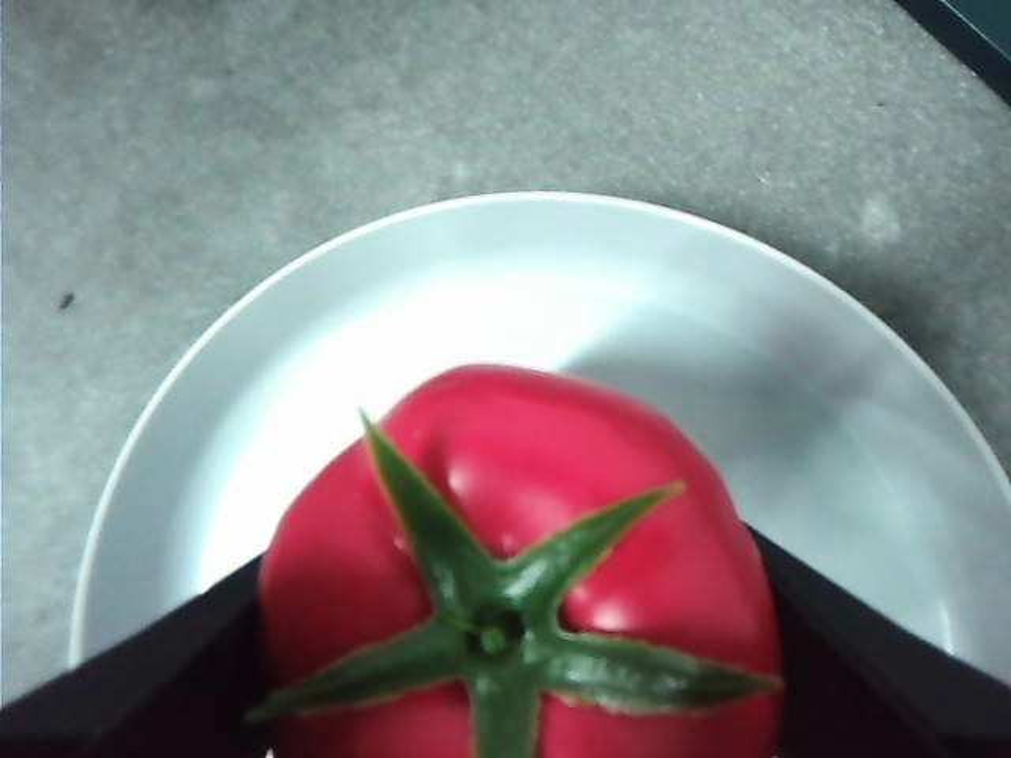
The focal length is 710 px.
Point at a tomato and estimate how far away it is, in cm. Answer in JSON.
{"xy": [384, 591], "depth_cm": 8.0}
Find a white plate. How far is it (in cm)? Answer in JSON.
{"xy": [844, 450], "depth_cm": 13.6}
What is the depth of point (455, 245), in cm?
14.8
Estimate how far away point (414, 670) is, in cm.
7.4
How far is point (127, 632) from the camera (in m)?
0.155
